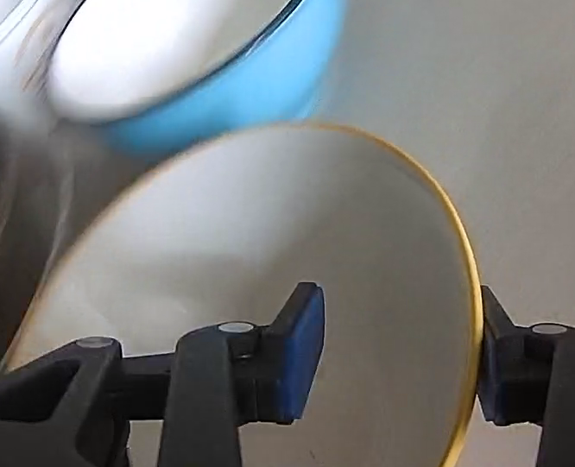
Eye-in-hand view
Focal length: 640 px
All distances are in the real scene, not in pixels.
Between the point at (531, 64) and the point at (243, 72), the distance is 12 cm.
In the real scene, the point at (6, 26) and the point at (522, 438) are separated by 32 cm, point to point.
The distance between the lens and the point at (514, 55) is 25 cm.
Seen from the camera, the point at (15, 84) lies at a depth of 35 cm.
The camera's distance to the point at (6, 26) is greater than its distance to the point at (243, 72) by 10 cm.
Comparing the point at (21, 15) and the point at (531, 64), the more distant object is the point at (21, 15).
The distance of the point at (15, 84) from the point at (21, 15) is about 4 cm.
